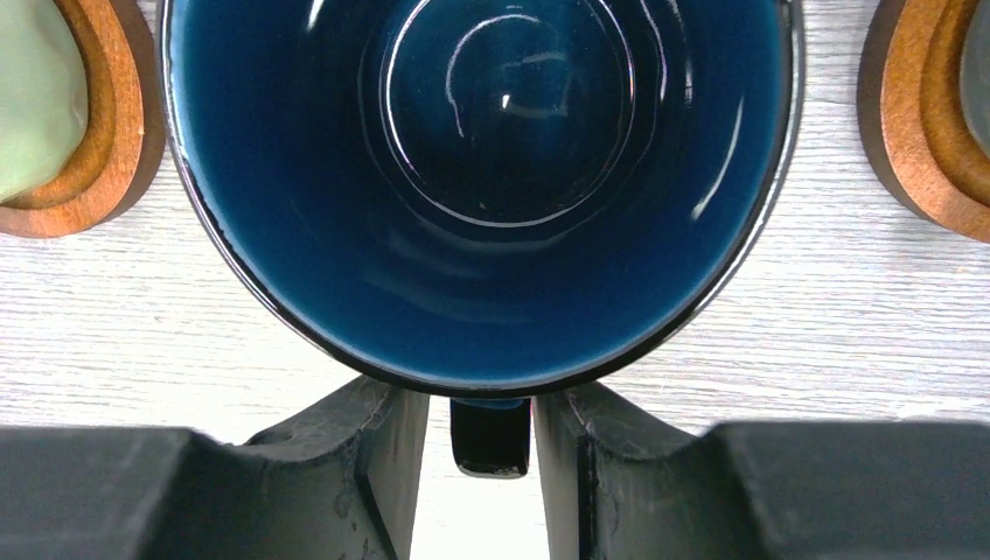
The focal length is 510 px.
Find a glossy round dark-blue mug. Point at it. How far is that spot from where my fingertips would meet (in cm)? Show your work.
Where the fingertips would meet: at (478, 347), depth ≈ 14.9 cm
Glossy round dark-blue mug: at (482, 169), depth ≈ 14.8 cm
Ahead = object depth - fingertip depth = 14.8 - 14.9 = -0.1 cm
Right of the fingertips ≈ 0.1 cm
Down from the fingertips ≈ -5.2 cm
Total distance = √(ahead² + right² + down²) = √((-0.1)² + 0.1² + (-5.2)²) = 5.2 cm
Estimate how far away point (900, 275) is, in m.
0.165
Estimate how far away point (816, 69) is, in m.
0.145
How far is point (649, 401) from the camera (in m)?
0.194
